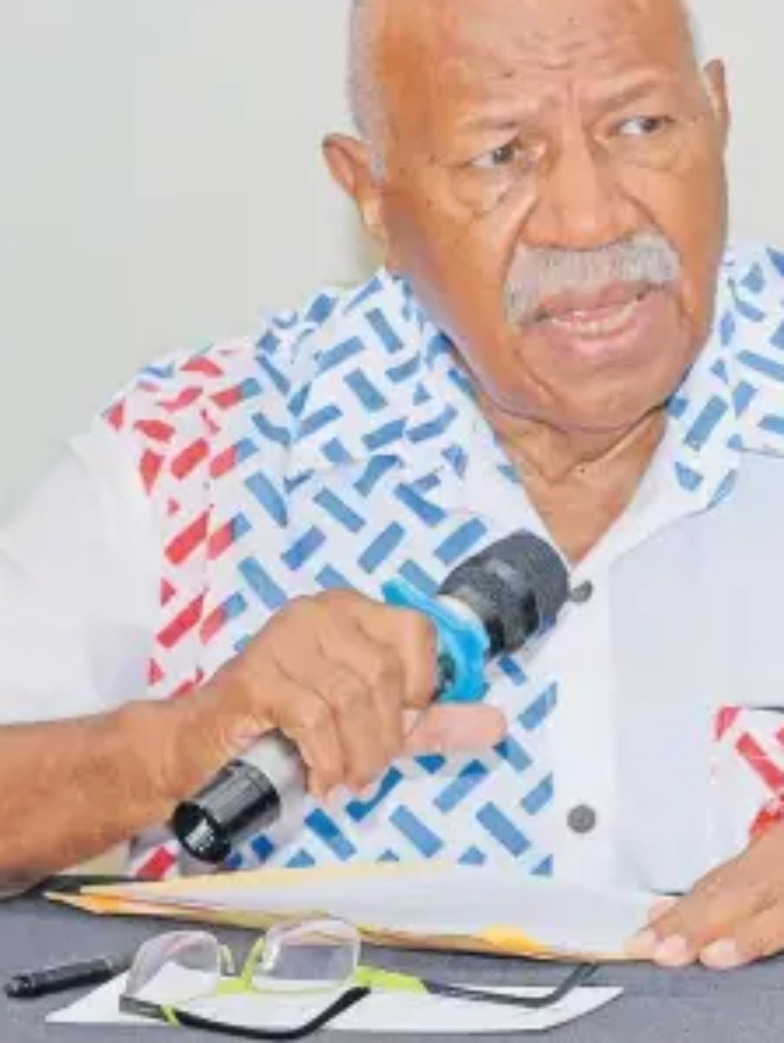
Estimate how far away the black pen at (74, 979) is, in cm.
223.8
